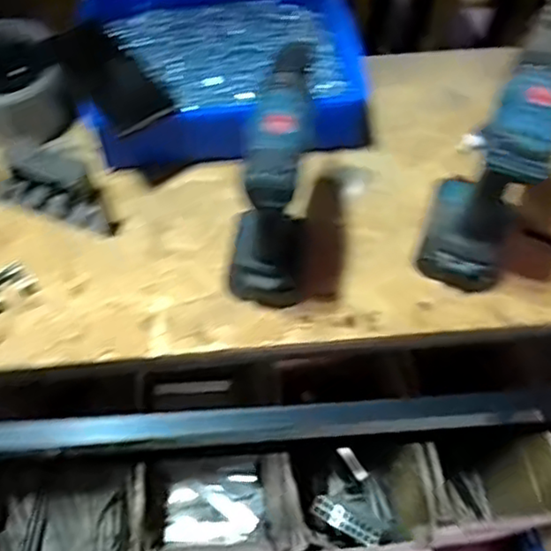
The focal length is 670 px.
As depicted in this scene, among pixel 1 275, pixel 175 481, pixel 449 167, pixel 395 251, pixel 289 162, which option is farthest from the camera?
pixel 175 481

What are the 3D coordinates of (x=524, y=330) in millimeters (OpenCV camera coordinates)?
(239, 52, 662)

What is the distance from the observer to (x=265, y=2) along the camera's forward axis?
787 mm

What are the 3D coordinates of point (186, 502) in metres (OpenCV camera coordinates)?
(-0.144, 0.367, 1.103)

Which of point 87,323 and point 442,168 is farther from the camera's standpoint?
point 442,168

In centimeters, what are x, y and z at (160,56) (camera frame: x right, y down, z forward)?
(-12.8, -24.4, 72.7)

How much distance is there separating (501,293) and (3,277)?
1.599 feet

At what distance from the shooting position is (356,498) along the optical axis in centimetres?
120.1

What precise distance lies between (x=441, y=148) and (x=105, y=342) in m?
0.430

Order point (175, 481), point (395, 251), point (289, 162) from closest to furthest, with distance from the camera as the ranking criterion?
point (289, 162), point (395, 251), point (175, 481)

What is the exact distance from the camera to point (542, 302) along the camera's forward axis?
2.255 ft

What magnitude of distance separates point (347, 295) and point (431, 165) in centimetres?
21.2

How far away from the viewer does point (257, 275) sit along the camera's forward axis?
0.616m

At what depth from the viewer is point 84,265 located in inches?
26.61

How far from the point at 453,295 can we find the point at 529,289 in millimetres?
79

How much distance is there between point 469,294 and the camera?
2.236 feet

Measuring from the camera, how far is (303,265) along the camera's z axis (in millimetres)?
675

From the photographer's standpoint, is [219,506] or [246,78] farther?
[219,506]

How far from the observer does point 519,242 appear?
69.5cm

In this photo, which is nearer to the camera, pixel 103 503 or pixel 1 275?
pixel 1 275

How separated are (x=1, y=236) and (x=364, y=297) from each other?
0.378 meters

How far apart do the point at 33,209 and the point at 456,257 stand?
1.404ft

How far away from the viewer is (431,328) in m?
0.660
